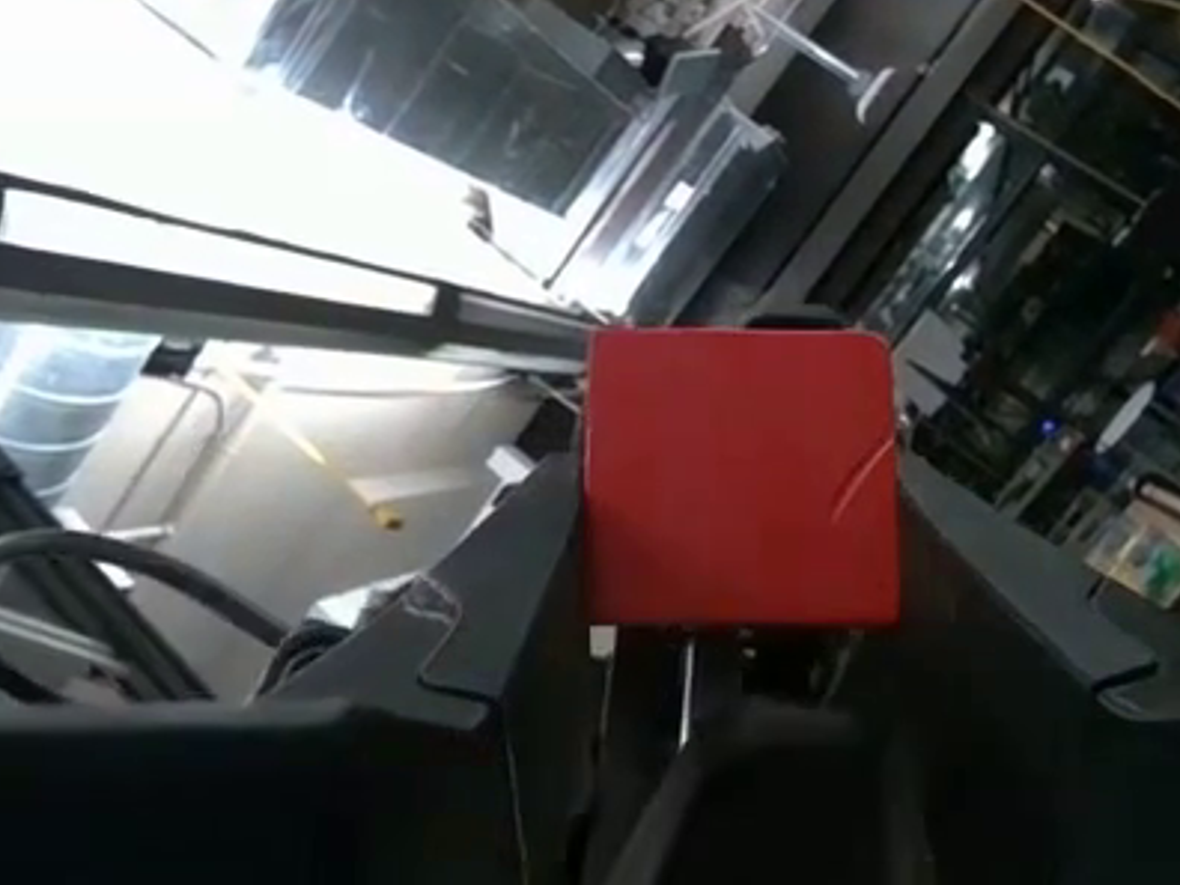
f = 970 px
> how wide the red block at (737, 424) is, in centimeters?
3.0 cm
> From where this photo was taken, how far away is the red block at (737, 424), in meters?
0.096 m
